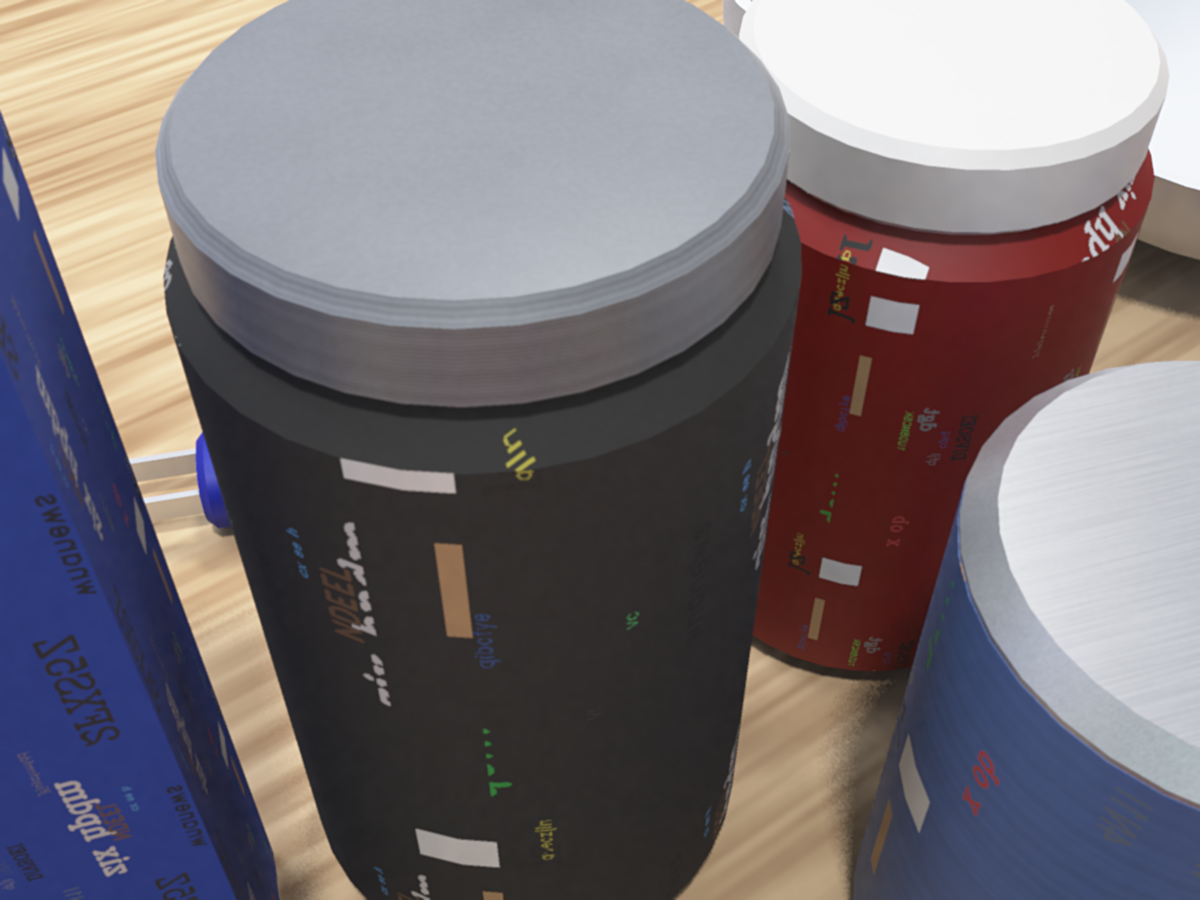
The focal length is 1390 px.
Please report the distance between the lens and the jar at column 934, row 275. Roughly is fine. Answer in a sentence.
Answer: The jar at column 934, row 275 sits about 8 inches away.
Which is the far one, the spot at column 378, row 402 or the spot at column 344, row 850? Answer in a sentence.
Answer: The spot at column 344, row 850 is the more distant one.
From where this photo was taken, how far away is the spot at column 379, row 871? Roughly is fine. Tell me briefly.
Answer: Around 9 inches.
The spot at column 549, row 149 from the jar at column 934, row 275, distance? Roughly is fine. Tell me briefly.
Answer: Looks like 3 inches.
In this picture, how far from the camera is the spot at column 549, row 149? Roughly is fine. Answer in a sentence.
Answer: I'd say 6 inches.
